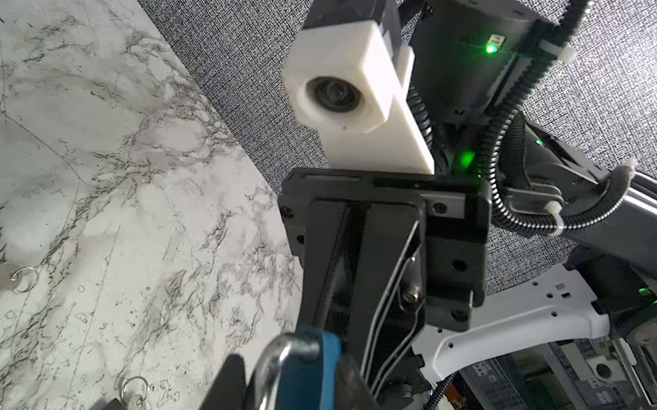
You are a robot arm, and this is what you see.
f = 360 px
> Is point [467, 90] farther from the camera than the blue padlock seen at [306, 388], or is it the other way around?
point [467, 90]
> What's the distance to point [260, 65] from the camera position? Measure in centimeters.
approx. 65.2 centimeters
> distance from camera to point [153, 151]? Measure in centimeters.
approx. 43.5 centimeters
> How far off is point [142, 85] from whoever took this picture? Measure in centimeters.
approx. 47.0 centimeters
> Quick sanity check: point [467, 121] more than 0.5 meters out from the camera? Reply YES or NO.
NO
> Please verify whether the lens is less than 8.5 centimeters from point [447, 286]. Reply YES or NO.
NO
